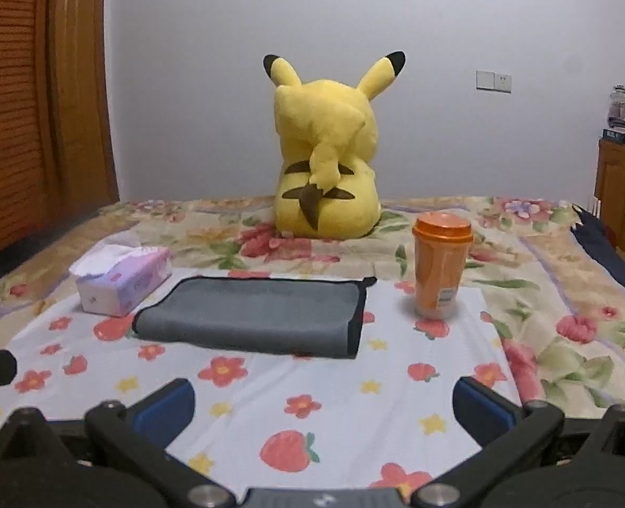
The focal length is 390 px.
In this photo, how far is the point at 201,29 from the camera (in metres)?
1.656

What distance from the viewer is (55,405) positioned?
0.351m

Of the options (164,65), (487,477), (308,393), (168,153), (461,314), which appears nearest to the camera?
(487,477)

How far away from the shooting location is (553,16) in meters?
1.334

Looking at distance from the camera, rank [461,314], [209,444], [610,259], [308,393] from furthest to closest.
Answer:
[610,259]
[461,314]
[308,393]
[209,444]

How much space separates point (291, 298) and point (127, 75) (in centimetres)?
188.2

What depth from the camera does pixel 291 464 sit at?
11.69 inches

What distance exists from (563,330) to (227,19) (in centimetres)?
186.5

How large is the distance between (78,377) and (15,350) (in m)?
0.159

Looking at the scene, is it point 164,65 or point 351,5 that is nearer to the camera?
point 351,5

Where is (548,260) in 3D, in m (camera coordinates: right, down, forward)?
(0.499, 0.005, 0.725)

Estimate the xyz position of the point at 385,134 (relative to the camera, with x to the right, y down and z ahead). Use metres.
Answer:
(0.328, -0.554, 1.731)

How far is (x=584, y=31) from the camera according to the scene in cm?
131.3

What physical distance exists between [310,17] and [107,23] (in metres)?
1.149

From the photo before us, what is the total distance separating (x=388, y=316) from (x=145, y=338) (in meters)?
0.330

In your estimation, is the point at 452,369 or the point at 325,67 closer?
the point at 452,369

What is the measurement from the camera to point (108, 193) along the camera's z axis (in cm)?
194.2

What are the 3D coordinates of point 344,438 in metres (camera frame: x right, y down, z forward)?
(0.028, 0.166, 0.325)

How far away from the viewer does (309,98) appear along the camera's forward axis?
766mm

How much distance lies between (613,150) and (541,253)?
3.873 ft

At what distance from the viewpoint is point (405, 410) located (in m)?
0.353

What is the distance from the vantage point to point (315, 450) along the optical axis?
31.2cm
